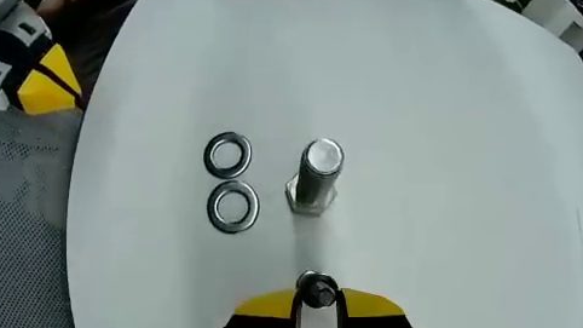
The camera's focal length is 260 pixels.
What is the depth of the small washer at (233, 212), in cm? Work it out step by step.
Real size ≈ 3.6 cm
Opposite edges: (233, 180), (233, 232)
Size in pixels = 232 − 180 = 52 px
Depth = focal length × real size / size in pixels = 260 × 3.6 / 52 = 18.0 cm
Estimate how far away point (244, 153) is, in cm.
17.9
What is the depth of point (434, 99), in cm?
21.6
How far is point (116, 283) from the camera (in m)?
0.137
